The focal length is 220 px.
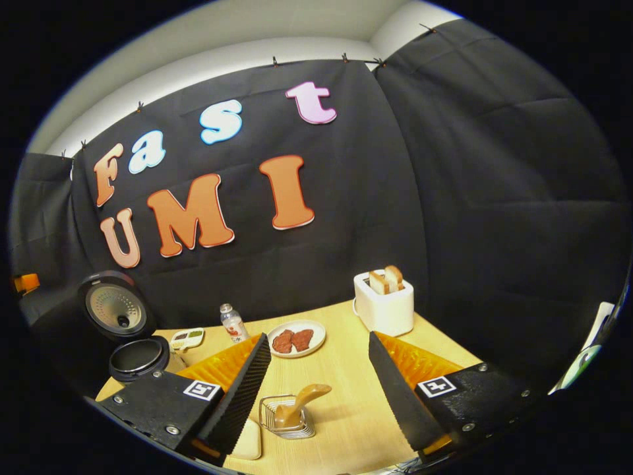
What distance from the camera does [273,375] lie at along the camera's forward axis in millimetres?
448

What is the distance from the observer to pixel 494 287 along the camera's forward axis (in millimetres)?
530

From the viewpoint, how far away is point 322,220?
816 mm

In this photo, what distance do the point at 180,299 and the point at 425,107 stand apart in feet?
4.661

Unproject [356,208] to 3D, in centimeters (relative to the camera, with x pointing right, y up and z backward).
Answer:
(15.9, 13.3, -82.6)

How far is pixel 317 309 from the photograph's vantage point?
82.2 cm

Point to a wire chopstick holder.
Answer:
(287, 417)

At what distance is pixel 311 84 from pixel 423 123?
53.2 centimetres

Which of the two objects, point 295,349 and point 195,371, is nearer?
point 195,371

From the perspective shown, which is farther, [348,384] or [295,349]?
[295,349]

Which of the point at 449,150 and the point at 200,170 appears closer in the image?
the point at 449,150

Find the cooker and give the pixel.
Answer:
(138, 356)

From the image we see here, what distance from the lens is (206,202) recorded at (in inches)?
29.04

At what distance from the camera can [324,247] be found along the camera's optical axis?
0.834 metres

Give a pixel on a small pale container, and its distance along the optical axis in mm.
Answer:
[187,338], 671 mm

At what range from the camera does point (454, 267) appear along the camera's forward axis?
2.338 feet

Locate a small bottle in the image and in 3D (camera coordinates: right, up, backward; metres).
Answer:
[232,323], at (-0.255, -0.294, -0.553)

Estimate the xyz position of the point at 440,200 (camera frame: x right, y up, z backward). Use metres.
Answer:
(0.494, 0.168, -0.724)

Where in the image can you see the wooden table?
[347,422]

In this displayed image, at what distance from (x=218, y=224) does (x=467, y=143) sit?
0.989 metres

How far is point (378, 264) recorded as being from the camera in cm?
86.9

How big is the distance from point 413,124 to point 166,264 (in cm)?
128.4
